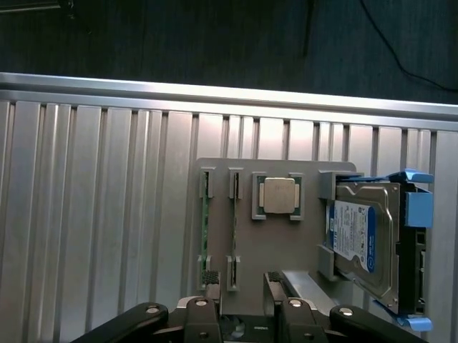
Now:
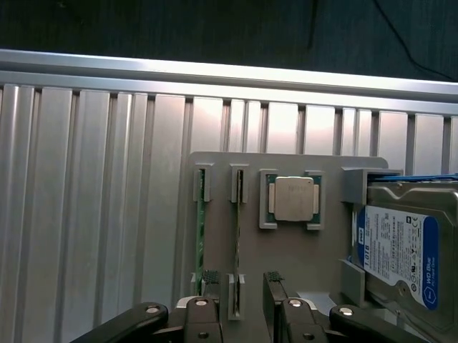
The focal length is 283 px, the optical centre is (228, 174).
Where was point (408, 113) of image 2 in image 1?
[373, 126]
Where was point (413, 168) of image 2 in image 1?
[377, 169]
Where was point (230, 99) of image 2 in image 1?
[228, 115]
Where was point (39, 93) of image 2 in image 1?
[75, 110]
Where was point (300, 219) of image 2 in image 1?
[284, 211]
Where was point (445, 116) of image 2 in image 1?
[403, 128]
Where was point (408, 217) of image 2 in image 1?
[359, 208]
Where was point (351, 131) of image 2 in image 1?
[326, 140]
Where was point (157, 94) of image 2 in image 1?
[169, 111]
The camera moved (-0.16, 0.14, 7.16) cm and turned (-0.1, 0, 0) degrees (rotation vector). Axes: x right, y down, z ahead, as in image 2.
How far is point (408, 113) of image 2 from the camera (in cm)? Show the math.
Same point in image 1: (373, 126)
Lens distortion: small
With the camera's turn undone = (373, 126) rotated by (0.1, 0, 0) degrees = (373, 125)
Shift in x = 373 - 408 = -35 px
Pixels from centre = 373 - 228 = 145 px
Depth = (focal length * move right - pixels from centre * move ahead) / shift = (283 * (-0.16) - 145 * 7.16) / (-35) = (-45.28 - 1038.2) / (-35) = -1083.48 / (-35) = 31.0 cm
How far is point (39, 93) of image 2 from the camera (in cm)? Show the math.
Same point in image 1: (75, 110)
Lens distortion: small
With the camera's turn undone = (75, 110) rotated by (0.1, 0, 0) degrees = (75, 109)
Shift in x = 75 - 39 = 36 px
Pixels from centre = 75 - 228 = -153 px
Depth = (focal length * move right - pixels from centre * move ahead) / shift = (283 * (-0.16) - (-153) * 7.16) / 36 = (-45.28 - (-1095.48)) / 36 = 1050.2 / 36 = 29.2 cm
